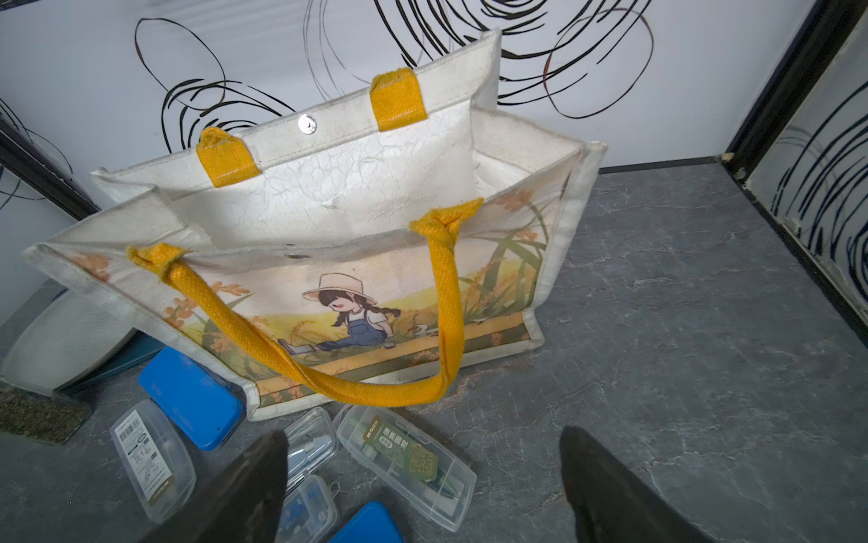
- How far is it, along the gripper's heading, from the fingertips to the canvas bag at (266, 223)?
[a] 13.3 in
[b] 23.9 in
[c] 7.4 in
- c
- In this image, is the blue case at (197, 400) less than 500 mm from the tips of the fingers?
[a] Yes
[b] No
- a
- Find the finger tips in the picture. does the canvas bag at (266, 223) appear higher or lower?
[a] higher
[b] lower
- a
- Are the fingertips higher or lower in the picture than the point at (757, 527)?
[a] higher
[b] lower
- a
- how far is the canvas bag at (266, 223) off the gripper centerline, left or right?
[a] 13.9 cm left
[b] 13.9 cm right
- a
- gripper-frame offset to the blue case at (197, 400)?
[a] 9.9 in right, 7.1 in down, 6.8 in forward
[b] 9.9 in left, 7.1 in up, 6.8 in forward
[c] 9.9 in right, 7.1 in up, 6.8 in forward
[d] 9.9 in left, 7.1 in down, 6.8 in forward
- d
